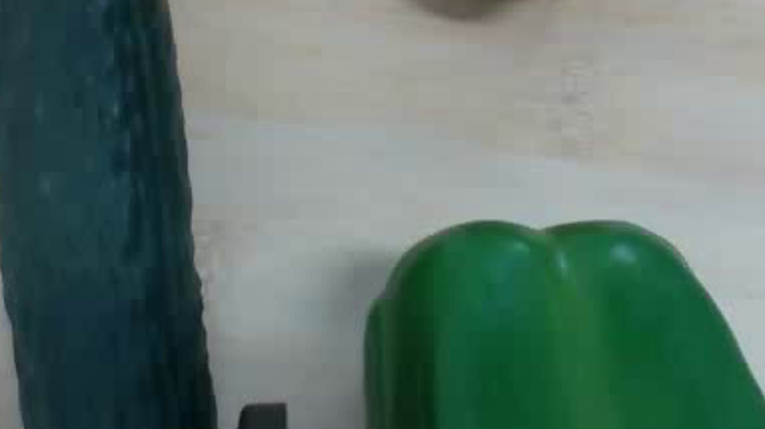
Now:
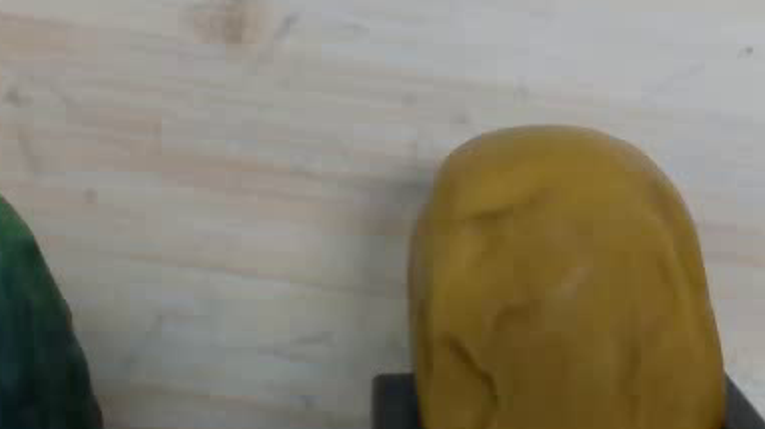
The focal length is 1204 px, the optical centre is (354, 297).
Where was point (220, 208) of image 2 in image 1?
out of view
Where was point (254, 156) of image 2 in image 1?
out of view
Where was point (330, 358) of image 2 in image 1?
out of view
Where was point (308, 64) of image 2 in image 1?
out of view
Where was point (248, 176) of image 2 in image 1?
out of view
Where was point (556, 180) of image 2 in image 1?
out of view
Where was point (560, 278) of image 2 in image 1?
out of view
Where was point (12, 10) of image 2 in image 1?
out of view
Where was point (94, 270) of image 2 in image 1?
out of view
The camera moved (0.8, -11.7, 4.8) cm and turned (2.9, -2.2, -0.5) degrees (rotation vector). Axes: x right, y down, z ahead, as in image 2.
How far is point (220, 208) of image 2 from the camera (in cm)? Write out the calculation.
Match in image 1: out of view, so can't triangulate
Depth by eye ≈ 24.4 cm
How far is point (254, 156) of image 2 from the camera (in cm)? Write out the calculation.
Match in image 1: out of view, so can't triangulate
Depth by eye ≈ 24.7 cm
